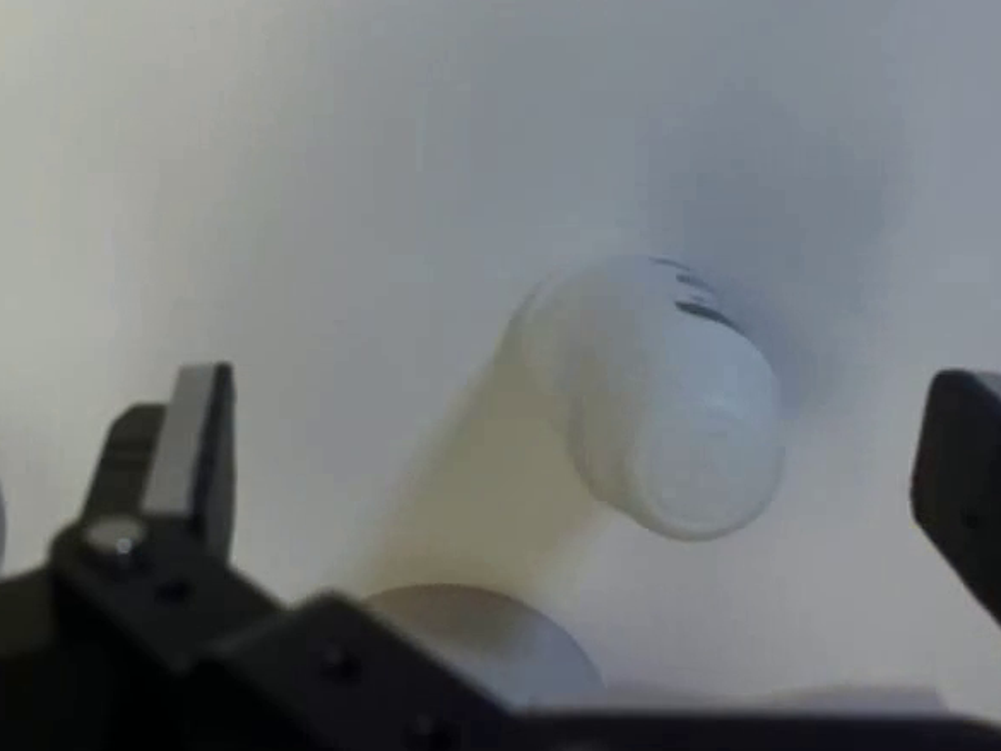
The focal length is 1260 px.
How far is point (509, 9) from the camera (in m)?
0.25
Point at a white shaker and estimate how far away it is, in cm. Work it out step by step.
Pixel: (649, 373)
Edge pixels: (567, 445), (754, 344)
Apparent size = sqrt((754 - 567)**2 + (445 - 344)**2) = 213 px
Physical size ~ 3.4 cm
Distance from the camera = focal length * physical size / apparent size = 1260 * 3.4 / 213 = 20.1 cm
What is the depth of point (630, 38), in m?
0.25
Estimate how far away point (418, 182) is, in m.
0.26
